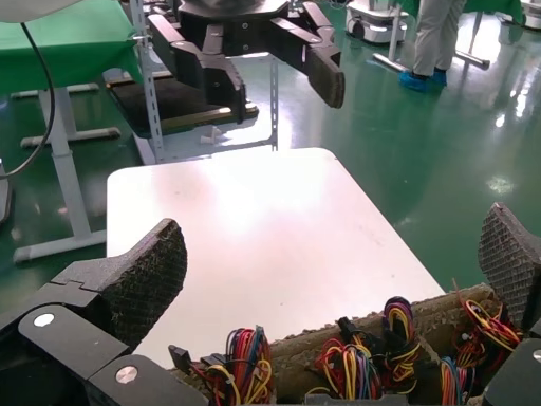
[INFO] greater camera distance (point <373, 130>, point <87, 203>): point <373, 130>
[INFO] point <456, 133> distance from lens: 2.76 m
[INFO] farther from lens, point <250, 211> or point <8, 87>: point <8, 87>
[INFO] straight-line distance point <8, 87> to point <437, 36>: 2.74 m
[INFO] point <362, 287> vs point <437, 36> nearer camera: point <362, 287>
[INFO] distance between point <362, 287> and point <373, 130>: 2.11 m
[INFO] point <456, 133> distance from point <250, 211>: 2.17 m
